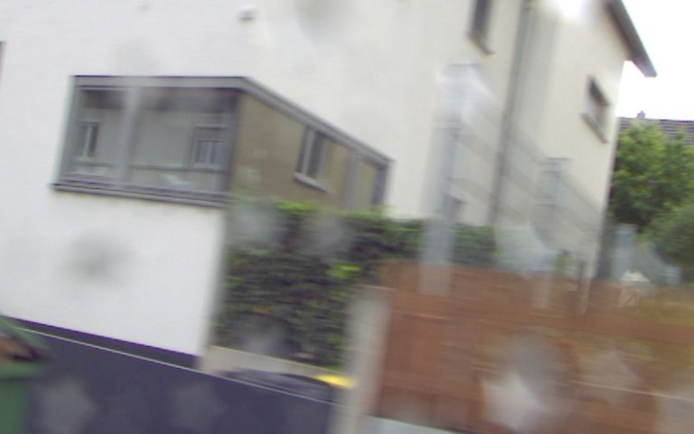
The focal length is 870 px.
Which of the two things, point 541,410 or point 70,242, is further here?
point 70,242

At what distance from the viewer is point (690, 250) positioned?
16.5m

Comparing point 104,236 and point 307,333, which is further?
point 104,236

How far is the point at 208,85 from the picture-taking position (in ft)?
22.8

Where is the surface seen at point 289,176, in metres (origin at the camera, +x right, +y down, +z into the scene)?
(-1.10, -0.73, 16.55)

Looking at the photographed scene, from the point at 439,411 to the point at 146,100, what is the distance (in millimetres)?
4648

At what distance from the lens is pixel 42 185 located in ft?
25.4

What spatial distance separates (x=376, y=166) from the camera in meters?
8.93

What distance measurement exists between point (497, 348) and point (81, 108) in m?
5.10

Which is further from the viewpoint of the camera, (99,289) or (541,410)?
(99,289)

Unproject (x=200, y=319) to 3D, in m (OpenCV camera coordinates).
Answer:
(-1.15, 0.77, 6.69)

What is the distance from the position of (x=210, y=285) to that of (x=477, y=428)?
3.61m

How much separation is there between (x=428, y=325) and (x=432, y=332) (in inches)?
3.1

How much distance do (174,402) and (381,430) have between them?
1185 millimetres

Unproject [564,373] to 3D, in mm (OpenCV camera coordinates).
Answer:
(920, 646, 3706)

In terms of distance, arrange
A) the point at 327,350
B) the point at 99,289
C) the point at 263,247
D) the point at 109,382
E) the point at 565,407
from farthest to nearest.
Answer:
the point at 99,289, the point at 263,247, the point at 327,350, the point at 109,382, the point at 565,407

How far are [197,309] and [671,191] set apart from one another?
66.8ft

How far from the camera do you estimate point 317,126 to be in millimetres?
7767

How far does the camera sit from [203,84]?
700cm

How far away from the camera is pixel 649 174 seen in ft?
78.8

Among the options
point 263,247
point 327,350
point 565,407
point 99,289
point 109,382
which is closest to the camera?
point 565,407

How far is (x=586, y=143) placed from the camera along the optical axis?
14.0m

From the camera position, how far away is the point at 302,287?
20.8 feet
